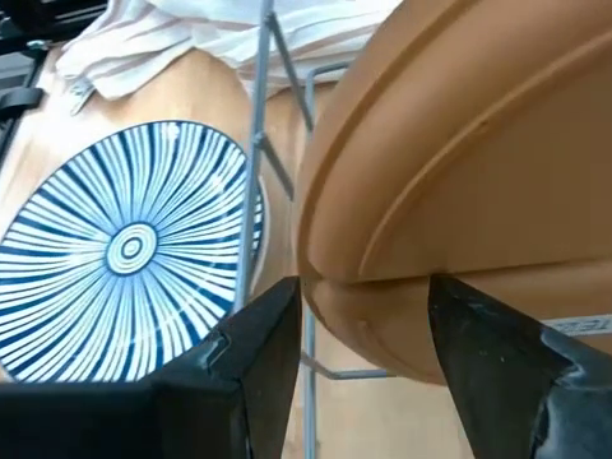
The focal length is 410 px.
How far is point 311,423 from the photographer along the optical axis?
24.5 cm

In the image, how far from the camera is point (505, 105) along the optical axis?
72 mm

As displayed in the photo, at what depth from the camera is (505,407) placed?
0.222 ft

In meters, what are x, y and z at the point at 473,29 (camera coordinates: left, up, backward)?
(-0.029, 0.035, -0.070)

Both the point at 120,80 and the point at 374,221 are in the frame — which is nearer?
the point at 374,221

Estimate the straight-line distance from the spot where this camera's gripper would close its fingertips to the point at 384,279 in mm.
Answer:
8

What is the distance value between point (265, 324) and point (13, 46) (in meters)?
0.64

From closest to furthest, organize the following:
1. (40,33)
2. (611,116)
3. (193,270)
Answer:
(611,116), (193,270), (40,33)

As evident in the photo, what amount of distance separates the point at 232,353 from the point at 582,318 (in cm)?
10.4

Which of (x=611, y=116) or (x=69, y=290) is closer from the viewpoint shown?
(x=611, y=116)

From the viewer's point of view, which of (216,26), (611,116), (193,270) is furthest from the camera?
(216,26)

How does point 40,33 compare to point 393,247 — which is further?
point 40,33

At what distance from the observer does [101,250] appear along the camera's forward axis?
0.32 meters

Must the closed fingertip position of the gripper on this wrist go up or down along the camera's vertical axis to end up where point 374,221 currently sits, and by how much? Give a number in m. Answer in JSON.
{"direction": "up", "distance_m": 0.021}

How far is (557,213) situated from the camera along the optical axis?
9.2 centimetres

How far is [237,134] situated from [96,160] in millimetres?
119

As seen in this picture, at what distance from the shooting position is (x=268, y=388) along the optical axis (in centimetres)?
7.9

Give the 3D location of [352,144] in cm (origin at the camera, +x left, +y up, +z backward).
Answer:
(-1.0, 1.8, -8.8)

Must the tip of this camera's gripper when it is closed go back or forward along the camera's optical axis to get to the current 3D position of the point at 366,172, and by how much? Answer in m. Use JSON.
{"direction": "back", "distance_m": 0.022}

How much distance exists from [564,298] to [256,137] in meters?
0.11

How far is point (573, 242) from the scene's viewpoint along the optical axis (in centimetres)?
9.9

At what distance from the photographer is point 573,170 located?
8.3 centimetres

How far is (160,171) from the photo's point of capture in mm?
338

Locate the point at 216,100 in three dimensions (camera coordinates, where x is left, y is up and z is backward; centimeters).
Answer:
(8.6, 12.4, -40.0)

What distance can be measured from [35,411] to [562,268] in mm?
114

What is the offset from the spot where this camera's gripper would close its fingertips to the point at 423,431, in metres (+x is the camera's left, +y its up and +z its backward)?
(-0.050, -0.095, -0.120)

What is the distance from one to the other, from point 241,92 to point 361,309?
1.077 feet
